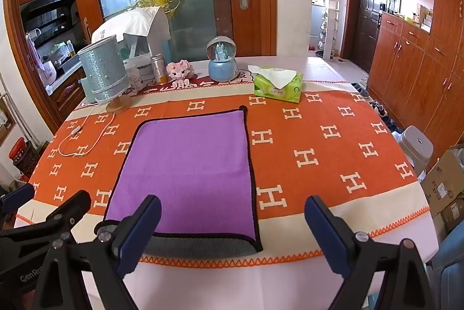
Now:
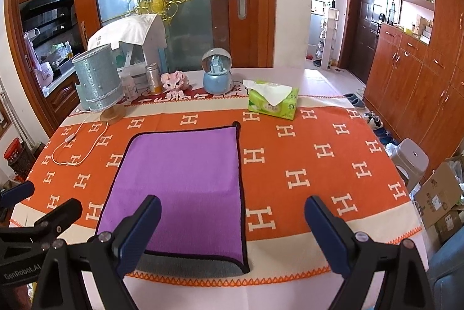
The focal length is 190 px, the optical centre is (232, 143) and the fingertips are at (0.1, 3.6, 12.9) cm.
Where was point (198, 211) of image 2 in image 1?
[209, 192]
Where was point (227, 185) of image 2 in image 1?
[237, 165]
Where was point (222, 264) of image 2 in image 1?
[235, 242]
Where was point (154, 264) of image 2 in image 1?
[164, 247]
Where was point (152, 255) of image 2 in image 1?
[162, 238]
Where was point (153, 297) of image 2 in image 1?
[164, 282]
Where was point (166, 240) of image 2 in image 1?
[177, 222]
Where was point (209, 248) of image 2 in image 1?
[221, 227]
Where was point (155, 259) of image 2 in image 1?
[166, 242]
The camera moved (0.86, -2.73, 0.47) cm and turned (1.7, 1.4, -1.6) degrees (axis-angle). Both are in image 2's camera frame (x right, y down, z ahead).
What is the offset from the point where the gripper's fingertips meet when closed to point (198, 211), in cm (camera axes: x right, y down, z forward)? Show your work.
Same point in image 1: (209, 192)
Lens distortion: too large to triangulate
Estimated depth: about 32.4 cm
Right of the camera: about -6.1 cm
Down from the camera: about 12.3 cm
From the fingertips = (right, down, depth) - fingertips = (-6.1, 12.3, 32.4) - (0.1, 3.6, 12.9) = (-6.2, 8.7, 19.5) cm
Would closing now pinch that exact spot? no
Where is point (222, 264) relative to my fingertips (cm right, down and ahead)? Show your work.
Same point in image 1: (235, 242)
Lens distortion: too large to triangulate
Estimated depth: about 23.7 cm
Right of the camera: about -1.5 cm
Down from the camera: about 17.6 cm
From the fingertips = (right, down, depth) - fingertips = (-1.5, 17.6, 23.7) - (0.1, 3.6, 12.9) = (-1.6, 14.0, 10.8) cm
Would closing now pinch that exact spot? no
